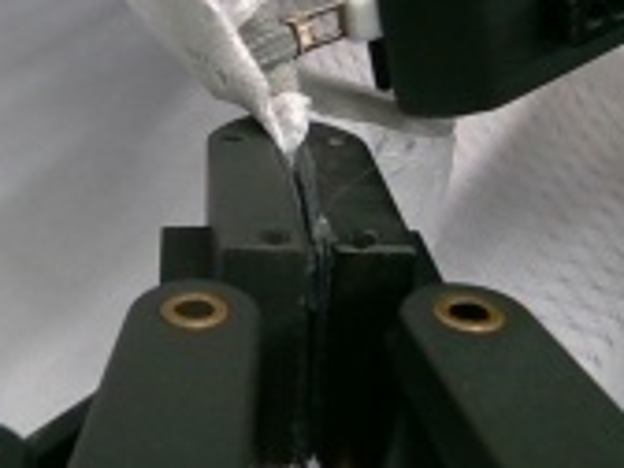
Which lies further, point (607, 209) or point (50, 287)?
point (607, 209)

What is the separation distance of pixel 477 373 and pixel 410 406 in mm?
10

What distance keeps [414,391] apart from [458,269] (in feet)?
0.338

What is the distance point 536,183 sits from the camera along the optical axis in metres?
0.198

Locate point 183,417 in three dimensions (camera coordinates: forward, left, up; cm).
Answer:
(6.0, 1.0, -1.4)

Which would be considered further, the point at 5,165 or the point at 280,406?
the point at 5,165

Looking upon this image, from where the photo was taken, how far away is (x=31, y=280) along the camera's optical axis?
0.436ft

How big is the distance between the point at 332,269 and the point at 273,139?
26 mm

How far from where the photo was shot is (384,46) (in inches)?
4.20

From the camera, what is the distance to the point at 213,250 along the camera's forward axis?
0.085 m

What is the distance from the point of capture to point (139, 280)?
142 millimetres

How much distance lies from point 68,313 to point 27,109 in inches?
1.72

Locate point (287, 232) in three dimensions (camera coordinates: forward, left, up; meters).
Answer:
(0.083, 0.003, 0.000)

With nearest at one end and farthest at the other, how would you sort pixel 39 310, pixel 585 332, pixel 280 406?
pixel 280 406, pixel 39 310, pixel 585 332

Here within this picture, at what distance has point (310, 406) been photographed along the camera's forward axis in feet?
0.288

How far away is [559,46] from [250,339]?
2.36 inches

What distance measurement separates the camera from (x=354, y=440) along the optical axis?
90 millimetres

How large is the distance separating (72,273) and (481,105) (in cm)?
7.4

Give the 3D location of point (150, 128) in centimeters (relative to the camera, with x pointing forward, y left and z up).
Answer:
(16.0, 3.3, 2.1)

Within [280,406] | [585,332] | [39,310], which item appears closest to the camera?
[280,406]

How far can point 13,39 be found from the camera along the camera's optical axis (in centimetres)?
15.7

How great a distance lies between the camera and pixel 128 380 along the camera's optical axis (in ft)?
0.209
